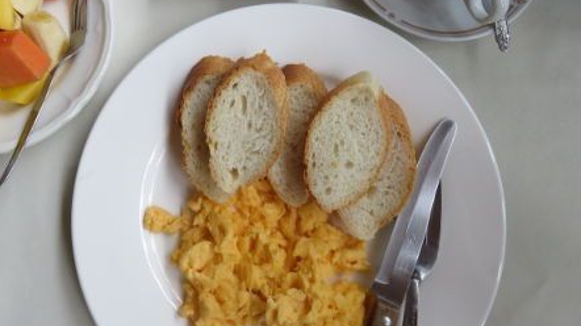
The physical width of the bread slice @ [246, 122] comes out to 4 centimeters.
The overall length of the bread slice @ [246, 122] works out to 8 centimeters.
